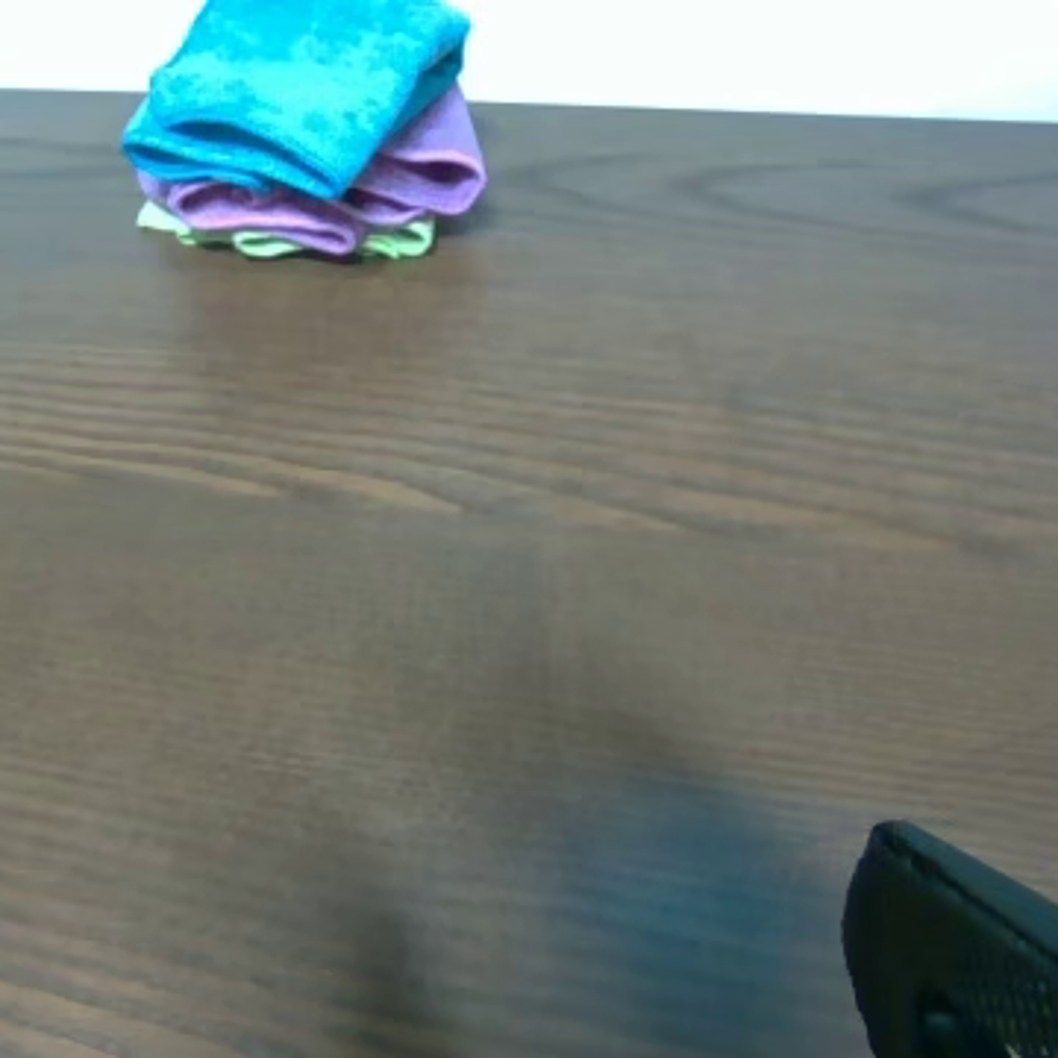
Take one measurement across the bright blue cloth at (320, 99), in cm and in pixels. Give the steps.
Physical span ≈ 12.4 cm
Edge pixels: (145, 99), (433, 99)
Span in the image = 433 - 145 = 288 px
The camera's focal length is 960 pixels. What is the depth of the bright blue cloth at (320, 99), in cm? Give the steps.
Depth = focal length · physical span / span in the image = 960 · 12.4 / 288 = 41.3 cm
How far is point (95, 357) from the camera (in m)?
0.392
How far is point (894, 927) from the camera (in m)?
0.087
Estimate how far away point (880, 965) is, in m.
0.089
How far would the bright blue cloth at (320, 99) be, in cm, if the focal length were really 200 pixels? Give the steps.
Depth = focal length · physical span / span in the image = 200 · 12.4 / 288 = 8.6 cm
